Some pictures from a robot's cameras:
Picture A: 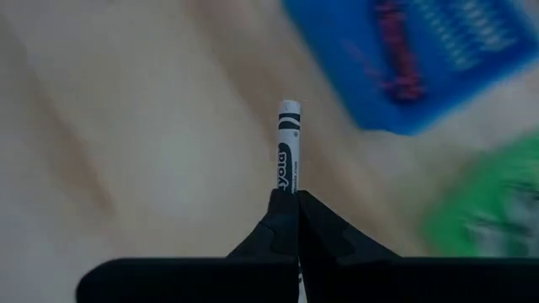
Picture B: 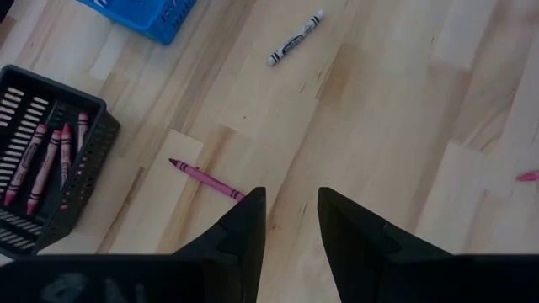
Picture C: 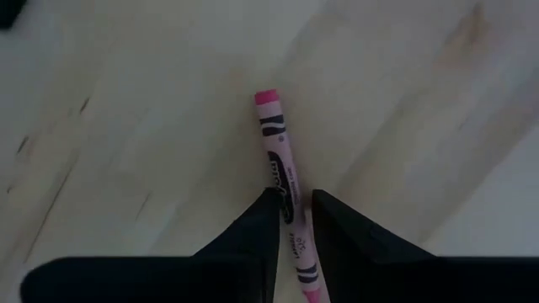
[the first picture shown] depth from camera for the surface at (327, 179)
Approx. 7.7 in.
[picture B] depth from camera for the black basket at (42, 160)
Approx. 11.6 in.
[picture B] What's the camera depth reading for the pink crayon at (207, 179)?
Approx. 11.1 in.
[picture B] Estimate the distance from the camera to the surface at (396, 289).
Approx. 2.1 in.
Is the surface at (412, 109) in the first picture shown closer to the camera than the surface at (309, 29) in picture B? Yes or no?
Yes.
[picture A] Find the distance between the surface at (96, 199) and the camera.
Approx. 7.1 in.
